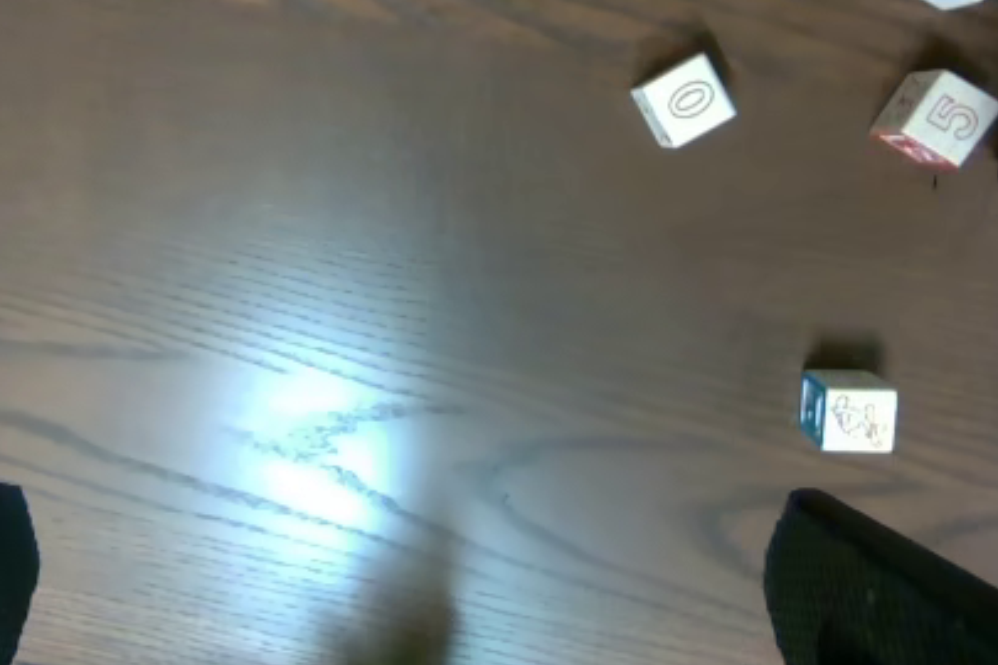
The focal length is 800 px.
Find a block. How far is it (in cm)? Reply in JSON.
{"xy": [848, 400], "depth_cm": 35.4}
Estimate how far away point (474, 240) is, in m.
0.391
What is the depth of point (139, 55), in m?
0.394
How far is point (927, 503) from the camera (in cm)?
38.7
